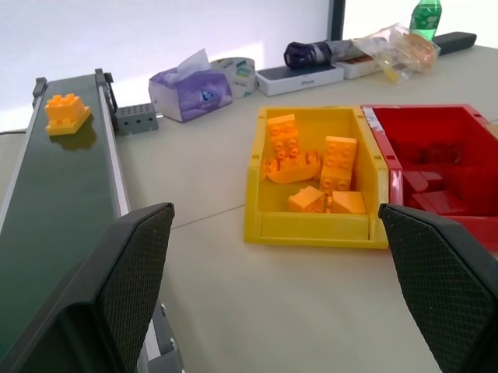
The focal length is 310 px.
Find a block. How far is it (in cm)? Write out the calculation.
Location: (67, 112)
Endpoints: (48, 116), (90, 112)
Span in pixels = sqrt((90 - 48)^2 + (116 - 112)^2) = 42 px
Actual span: about 4.9 cm
Depth = focal length * actual span / span in pixels = 310 * 4.9 / 42 = 36.2 cm
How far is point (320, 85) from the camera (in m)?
0.631
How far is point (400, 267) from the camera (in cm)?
9.0
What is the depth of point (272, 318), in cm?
22.9
